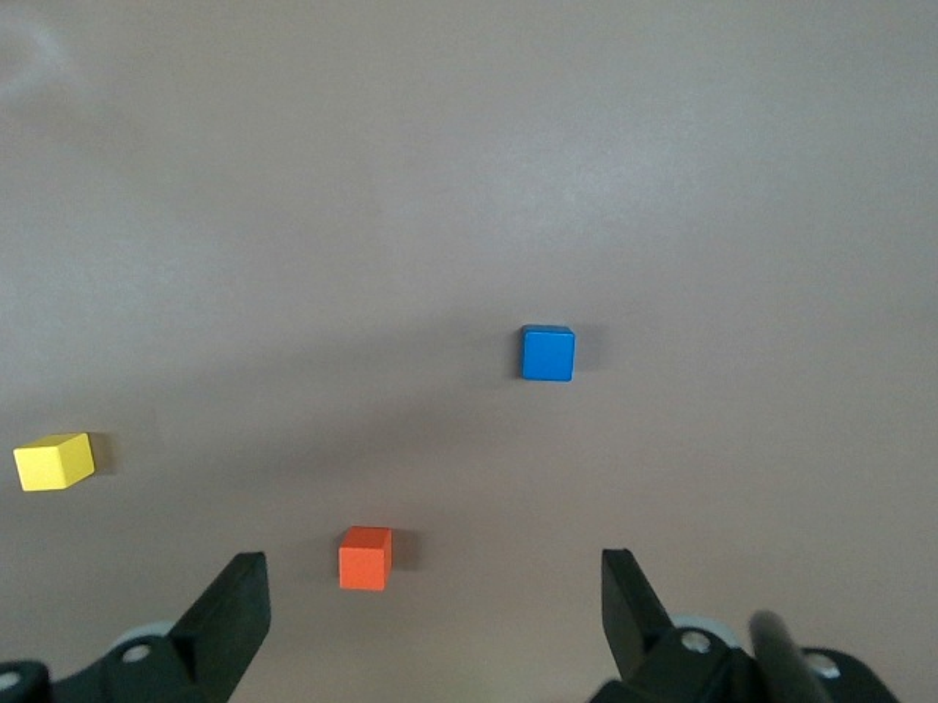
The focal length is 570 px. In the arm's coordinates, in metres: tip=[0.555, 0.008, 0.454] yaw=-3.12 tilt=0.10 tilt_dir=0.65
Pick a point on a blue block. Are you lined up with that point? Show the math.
Blue block: at (548, 347)
Going straight down, the gripper lands at: (491, 336)
Gap right in the image ≈ 0.059 m
Gap up in the image ≈ -0.004 m
Image right, in the arm's axes = (cos(yaw), sin(yaw)) = (cos(-3.12), sin(-3.12)) = (-1.000, -0.022)
Image up, in the arm's axes = (-sin(yaw), cos(yaw)) = (0.022, -1.000)
Move = gap right · image right + gap up · image up = 0.059 · (-1.000, -0.022) + (-0.004) · (0.022, -1.000) = (-0.059, 0.003) m
Goal = tip + move = (0.555, 0.008) + (-0.059, 0.003) = (0.496, 0.011) m
Distance to move = √((-0.059)² + 0.003²) = 0.059 m
Lined up (within 0.02 m)? 0.059 ≥ 0.02, so no
